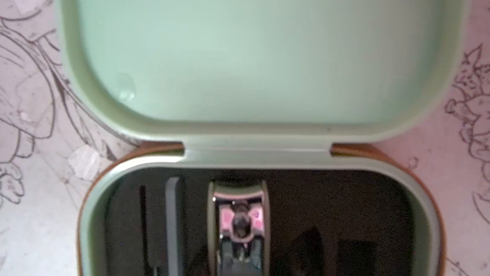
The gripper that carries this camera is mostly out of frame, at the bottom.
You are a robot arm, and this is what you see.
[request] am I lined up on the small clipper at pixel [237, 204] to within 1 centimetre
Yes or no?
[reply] No.
